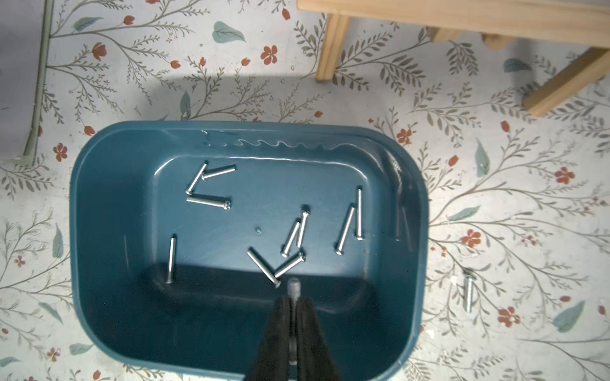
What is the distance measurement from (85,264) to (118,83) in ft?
0.54

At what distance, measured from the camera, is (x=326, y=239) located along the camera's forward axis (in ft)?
0.67

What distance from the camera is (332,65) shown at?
0.589 ft

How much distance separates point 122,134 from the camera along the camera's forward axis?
0.15 metres

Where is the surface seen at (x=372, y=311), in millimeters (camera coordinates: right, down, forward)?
(70, 107, 197)

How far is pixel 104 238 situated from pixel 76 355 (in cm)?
17.2

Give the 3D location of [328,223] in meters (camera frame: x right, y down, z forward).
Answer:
(0.030, 0.032, 0.203)

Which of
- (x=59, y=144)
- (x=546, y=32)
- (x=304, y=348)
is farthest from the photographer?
(x=59, y=144)

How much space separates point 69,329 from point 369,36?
1.375 ft

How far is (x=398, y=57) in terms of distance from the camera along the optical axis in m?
0.20

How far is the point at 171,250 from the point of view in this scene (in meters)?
0.21

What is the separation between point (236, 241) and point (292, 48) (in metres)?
0.18

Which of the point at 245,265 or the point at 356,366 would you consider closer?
the point at 356,366

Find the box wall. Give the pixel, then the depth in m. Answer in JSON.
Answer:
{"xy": [76, 214], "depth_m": 0.150}

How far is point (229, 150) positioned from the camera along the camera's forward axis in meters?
0.20

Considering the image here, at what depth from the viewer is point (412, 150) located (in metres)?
0.20

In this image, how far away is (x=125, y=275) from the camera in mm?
185

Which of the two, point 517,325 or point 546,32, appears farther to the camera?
point 517,325
